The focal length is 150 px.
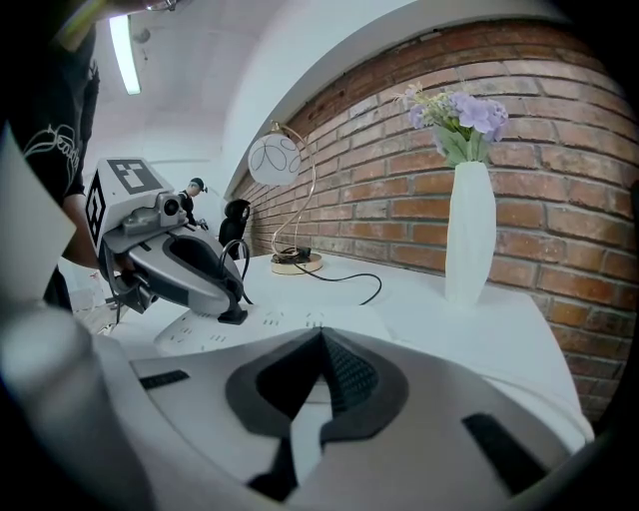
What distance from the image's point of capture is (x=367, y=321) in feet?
0.466

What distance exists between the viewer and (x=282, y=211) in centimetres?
87.0

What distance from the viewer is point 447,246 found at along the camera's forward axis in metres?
0.199

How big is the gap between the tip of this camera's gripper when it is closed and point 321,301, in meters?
0.133

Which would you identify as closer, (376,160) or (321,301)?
(321,301)

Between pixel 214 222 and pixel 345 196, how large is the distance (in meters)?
2.587

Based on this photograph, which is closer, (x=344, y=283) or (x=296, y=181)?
(x=344, y=283)

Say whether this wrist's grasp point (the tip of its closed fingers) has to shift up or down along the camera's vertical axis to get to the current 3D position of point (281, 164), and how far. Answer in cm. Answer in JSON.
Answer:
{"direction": "up", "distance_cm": 25.6}

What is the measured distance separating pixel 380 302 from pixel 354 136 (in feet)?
1.649

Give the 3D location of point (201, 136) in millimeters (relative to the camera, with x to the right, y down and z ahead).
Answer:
(-2137, -2109, 1837)

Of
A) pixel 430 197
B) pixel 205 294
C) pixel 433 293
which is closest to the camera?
pixel 205 294

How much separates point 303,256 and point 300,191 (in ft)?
1.385

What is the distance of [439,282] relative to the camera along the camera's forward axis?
10.64 inches

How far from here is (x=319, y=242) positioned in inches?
25.00

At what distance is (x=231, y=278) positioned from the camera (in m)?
0.132

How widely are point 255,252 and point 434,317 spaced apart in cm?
153.9

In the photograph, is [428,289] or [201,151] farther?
[201,151]

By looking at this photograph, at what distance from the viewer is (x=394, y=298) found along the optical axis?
0.231 m

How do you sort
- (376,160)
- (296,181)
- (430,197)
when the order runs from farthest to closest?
(296,181) > (376,160) > (430,197)

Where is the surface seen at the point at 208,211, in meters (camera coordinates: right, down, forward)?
(-1.901, -0.731, 2.141)

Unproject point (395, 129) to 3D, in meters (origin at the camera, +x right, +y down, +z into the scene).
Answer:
(0.201, -0.338, 0.312)

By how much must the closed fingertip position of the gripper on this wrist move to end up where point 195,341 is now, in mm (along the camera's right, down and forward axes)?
(-117, 33, 3)

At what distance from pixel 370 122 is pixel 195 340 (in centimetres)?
61.4

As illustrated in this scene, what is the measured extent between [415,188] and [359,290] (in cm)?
28.3

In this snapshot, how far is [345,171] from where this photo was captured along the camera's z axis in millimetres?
472

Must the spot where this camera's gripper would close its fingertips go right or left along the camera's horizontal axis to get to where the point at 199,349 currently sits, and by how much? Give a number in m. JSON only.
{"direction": "left", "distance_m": 0.106}

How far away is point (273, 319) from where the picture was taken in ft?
0.465
